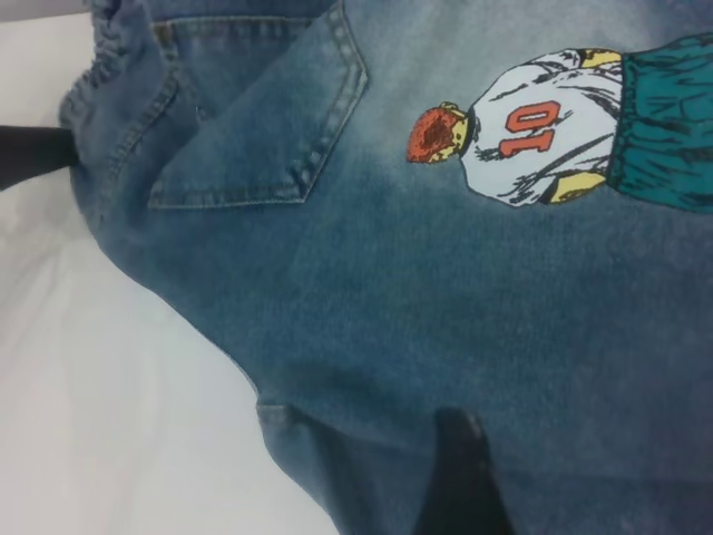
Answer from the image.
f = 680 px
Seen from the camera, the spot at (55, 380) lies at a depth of 37.6 centimetres.
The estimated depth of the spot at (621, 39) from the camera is 15.4 centimetres.
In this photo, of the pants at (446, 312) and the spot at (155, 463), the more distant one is the spot at (155, 463).
